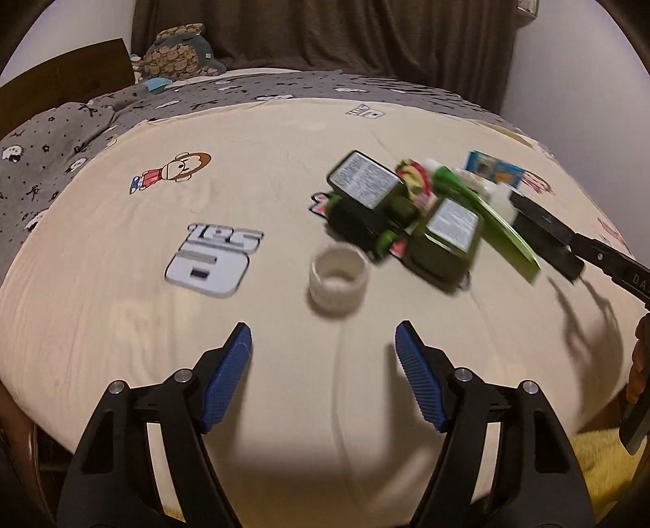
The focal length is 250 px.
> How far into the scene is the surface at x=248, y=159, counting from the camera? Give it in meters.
About 0.273 m.
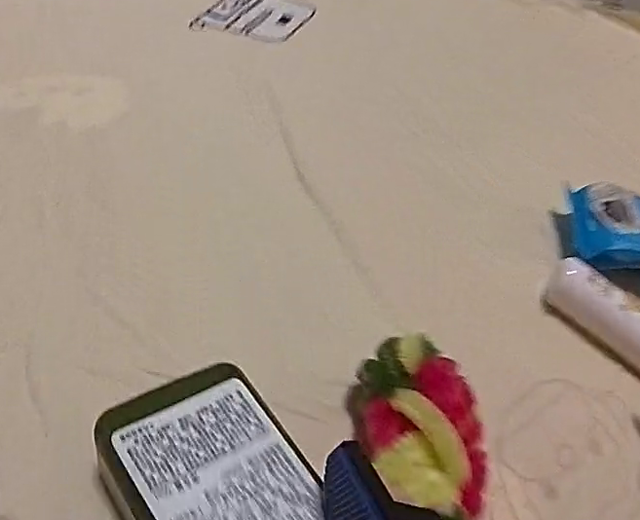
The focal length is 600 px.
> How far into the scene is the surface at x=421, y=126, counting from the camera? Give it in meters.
About 0.285 m.
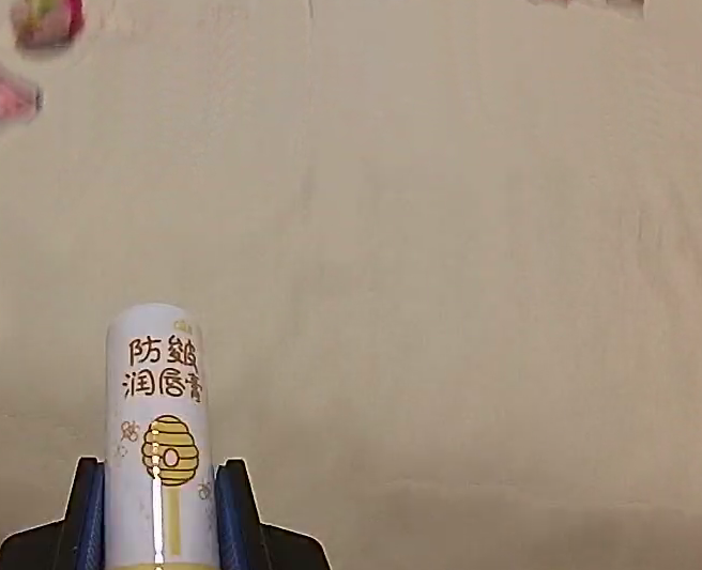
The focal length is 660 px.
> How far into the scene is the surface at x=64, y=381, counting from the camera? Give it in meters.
About 0.164 m.
